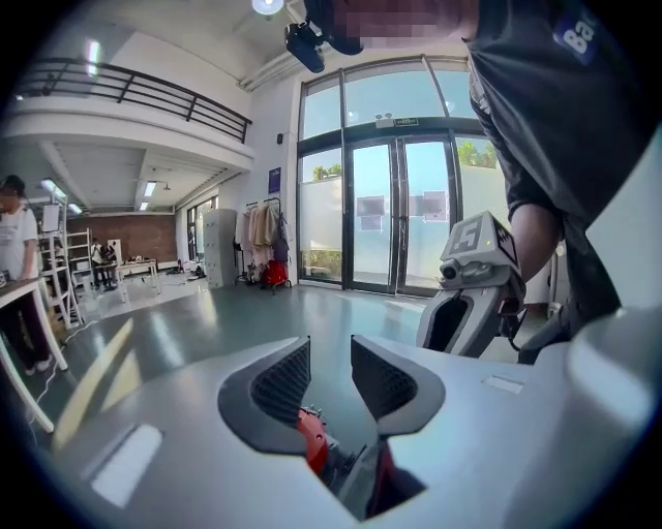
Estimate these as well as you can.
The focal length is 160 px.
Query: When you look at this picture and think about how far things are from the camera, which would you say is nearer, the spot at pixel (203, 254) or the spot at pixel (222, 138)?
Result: The spot at pixel (222, 138)
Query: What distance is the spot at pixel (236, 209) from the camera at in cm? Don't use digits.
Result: Two hundred ninety-nine centimetres
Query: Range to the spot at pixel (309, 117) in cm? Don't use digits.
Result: Two hundred thirty-one centimetres
